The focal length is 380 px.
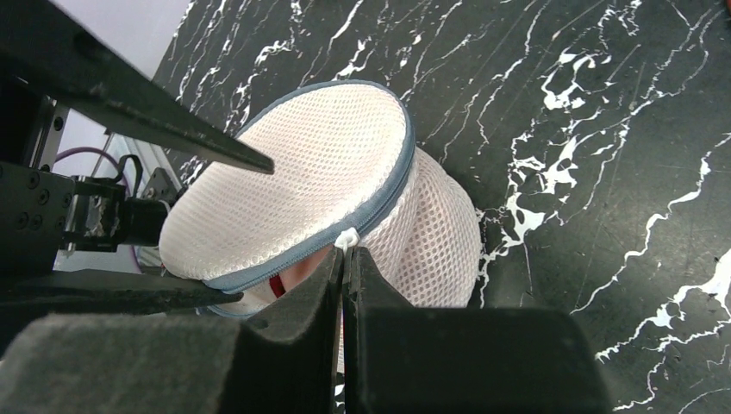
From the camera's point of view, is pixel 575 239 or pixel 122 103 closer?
pixel 122 103

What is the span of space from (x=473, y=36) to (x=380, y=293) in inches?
10.44

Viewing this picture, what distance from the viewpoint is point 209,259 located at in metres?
0.172

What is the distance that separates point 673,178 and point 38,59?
28.2 cm

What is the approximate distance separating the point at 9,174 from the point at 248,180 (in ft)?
0.318

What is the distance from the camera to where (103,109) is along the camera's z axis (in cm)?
11.6

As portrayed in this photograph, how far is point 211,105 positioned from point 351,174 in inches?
15.80

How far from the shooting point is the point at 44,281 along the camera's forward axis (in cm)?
11.8

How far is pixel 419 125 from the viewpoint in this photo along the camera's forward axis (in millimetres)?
307

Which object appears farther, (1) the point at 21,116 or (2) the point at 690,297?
(2) the point at 690,297

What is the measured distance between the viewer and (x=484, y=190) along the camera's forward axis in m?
0.268

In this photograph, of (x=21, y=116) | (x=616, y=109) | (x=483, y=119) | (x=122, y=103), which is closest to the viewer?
(x=122, y=103)

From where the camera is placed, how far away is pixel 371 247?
154mm

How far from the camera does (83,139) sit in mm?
672

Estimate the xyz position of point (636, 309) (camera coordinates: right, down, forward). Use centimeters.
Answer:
(15.2, 5.5, 20.7)

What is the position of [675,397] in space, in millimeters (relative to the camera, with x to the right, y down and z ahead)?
(161, 97, 193)

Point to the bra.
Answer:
[303, 269]

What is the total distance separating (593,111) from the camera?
9.24 inches
